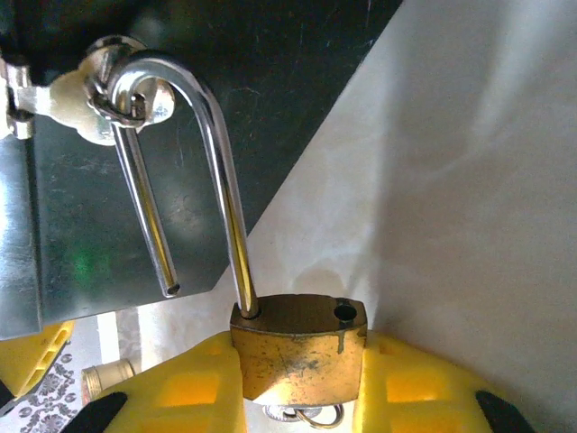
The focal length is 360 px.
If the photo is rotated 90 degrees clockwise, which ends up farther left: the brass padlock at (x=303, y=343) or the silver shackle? the brass padlock
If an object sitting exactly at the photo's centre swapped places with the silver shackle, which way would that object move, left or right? left
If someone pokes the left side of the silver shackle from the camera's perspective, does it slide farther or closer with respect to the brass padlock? closer
